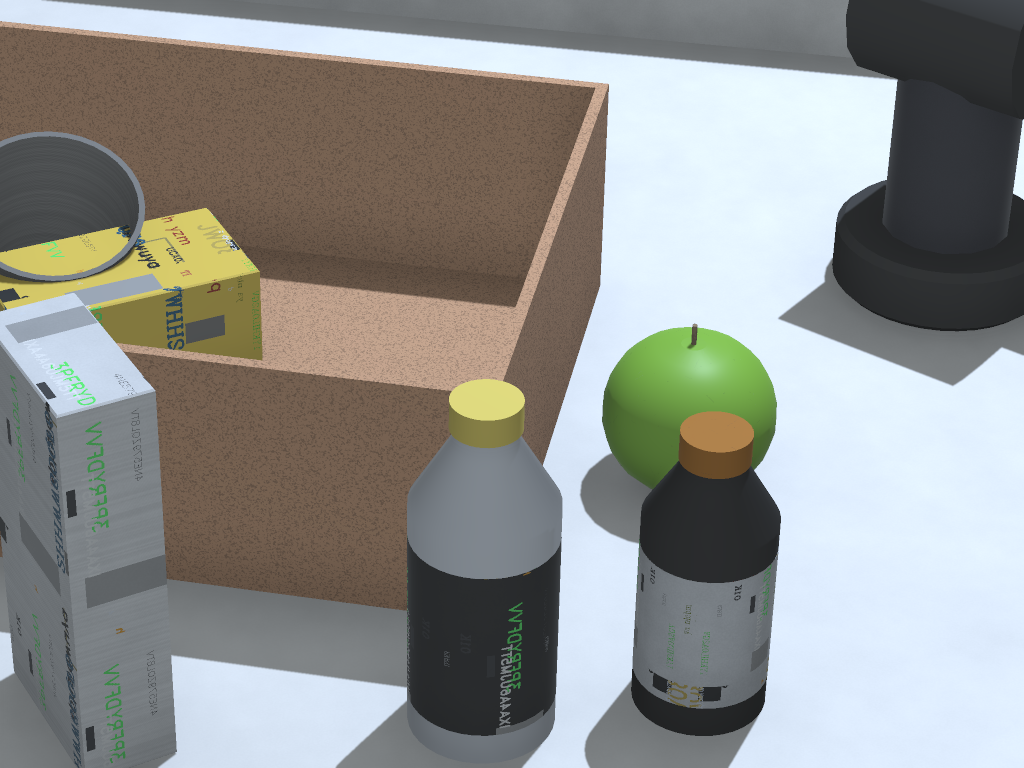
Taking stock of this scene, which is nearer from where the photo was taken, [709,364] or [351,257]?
[709,364]

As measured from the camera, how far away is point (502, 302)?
146.0 centimetres

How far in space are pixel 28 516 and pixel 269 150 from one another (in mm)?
405

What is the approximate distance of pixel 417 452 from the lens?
1.193m

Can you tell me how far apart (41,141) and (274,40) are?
1.187ft

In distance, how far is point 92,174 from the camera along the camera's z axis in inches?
55.08

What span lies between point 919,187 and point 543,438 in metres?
0.256

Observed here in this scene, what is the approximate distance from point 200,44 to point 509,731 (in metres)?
0.468

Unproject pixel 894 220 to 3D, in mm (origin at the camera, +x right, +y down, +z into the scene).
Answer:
(201, -86, 1458)

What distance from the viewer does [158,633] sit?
1118 millimetres

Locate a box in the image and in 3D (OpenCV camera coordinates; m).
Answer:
(84, 535), at (-0.166, 0.059, 1.075)

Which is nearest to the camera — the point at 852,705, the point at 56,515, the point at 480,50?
the point at 56,515

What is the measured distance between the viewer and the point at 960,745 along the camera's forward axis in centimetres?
117.0

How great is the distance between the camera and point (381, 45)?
1.723 m

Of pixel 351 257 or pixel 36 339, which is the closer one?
pixel 36 339

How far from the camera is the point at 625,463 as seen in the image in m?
1.299

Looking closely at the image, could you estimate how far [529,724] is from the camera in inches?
45.36

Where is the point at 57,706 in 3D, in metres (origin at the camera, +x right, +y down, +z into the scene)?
(-0.188, 0.134, 1.148)
